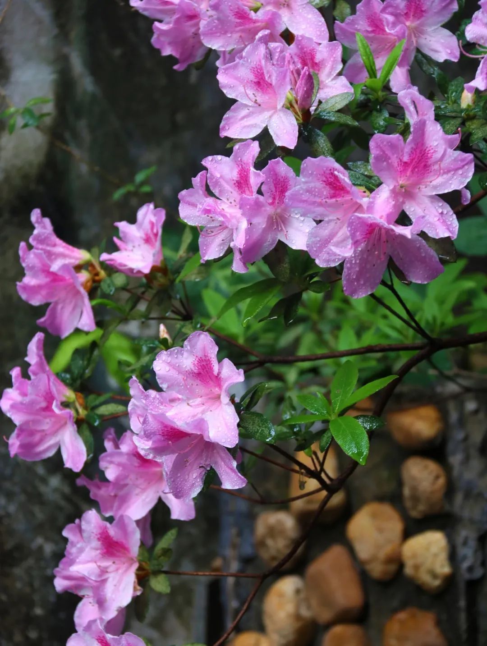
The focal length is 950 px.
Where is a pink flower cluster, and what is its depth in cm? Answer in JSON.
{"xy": [337, 203], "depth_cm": 48.8}
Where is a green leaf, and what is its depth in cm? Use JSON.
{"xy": [247, 293], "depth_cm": 57.4}
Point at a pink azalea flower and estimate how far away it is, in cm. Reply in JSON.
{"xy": [227, 201], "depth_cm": 52.8}
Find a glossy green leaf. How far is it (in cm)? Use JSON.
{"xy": [343, 385], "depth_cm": 58.2}
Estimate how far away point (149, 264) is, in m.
0.639
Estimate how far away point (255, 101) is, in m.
0.538
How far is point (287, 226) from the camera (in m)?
0.522
